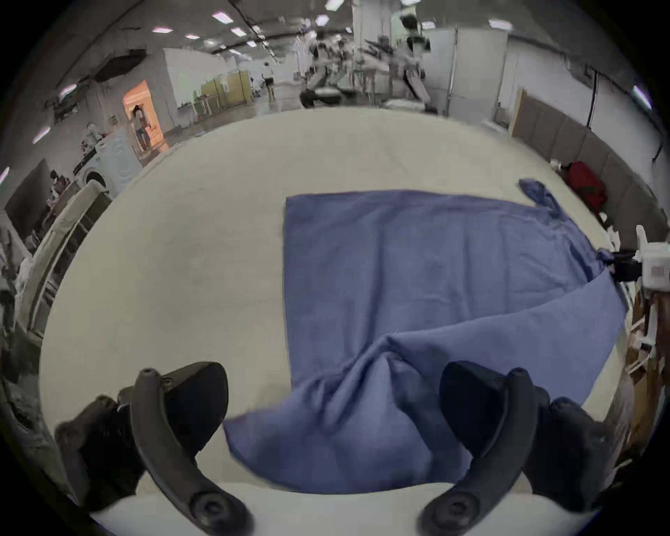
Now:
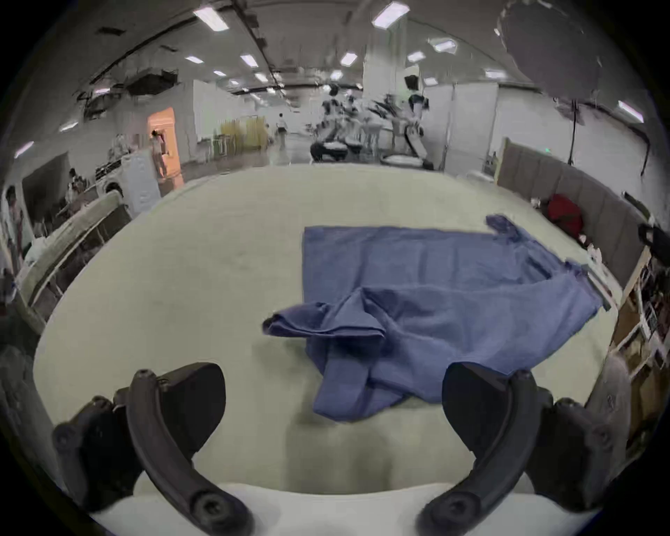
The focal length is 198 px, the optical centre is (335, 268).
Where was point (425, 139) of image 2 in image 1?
[427, 82]
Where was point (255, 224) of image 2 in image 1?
[223, 200]
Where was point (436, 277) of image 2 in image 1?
[473, 281]
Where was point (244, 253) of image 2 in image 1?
[206, 249]
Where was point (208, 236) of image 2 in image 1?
[170, 226]
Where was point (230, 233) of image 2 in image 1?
[193, 219]
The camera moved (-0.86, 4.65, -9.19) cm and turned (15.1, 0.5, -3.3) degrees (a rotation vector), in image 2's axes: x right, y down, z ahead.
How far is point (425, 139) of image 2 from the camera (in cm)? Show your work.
In image 1: (427, 82)
Lens distortion: too large to triangulate
Depth ≈ 318.1 cm
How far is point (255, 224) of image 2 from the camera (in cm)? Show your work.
In image 1: (223, 200)
Lens distortion: too large to triangulate
Depth ≈ 36.8 cm
